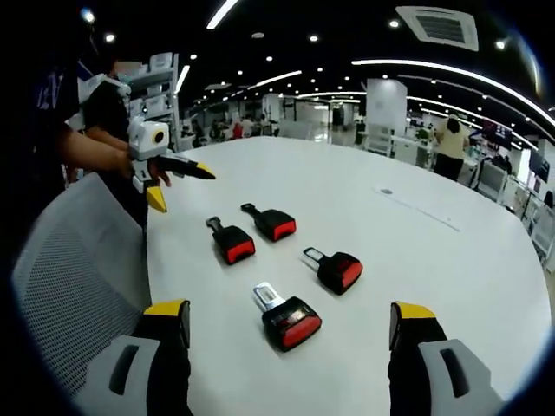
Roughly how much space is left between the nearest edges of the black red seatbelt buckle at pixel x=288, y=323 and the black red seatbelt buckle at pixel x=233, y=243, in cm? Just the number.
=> 6
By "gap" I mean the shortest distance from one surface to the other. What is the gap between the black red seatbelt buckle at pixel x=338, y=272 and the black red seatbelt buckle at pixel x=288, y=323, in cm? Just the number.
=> 5
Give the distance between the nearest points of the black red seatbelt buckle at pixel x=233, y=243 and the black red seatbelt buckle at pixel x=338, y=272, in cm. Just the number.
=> 7
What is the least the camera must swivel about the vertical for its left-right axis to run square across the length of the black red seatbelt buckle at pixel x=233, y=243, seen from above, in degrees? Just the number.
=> 41
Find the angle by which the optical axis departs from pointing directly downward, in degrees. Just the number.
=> 62
